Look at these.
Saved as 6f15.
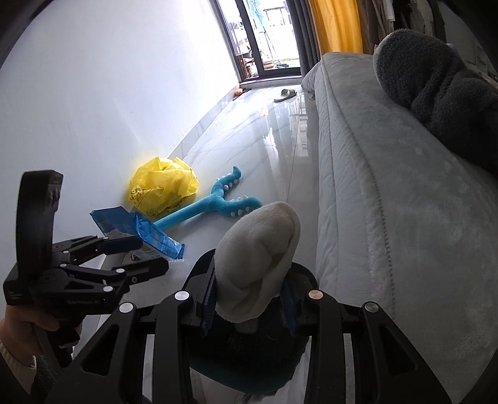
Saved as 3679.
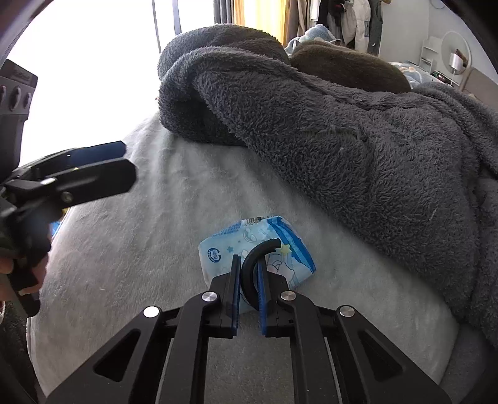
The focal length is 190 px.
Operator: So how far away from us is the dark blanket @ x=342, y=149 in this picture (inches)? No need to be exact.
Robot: I'd estimate 5 inches.
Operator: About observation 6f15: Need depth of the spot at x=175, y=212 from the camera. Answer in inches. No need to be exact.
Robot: It's about 30 inches away.
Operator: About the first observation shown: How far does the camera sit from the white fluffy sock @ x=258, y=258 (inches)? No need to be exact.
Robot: Roughly 4 inches from the viewpoint.
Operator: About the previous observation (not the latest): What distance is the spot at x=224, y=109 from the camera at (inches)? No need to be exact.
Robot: Its depth is about 61 inches.
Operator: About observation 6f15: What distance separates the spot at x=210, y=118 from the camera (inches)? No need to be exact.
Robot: Around 54 inches.
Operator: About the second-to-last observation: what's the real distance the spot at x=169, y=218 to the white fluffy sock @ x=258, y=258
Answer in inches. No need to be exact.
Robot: Roughly 29 inches.
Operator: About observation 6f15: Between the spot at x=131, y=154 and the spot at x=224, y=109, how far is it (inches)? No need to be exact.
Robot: The distance is about 42 inches.
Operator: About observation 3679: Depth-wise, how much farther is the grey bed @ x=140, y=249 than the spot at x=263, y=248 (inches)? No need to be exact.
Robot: Just about 1 inch.
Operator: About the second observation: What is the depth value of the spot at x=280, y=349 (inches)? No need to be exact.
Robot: Roughly 4 inches.
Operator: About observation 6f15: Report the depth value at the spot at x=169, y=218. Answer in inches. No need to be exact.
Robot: Roughly 29 inches.
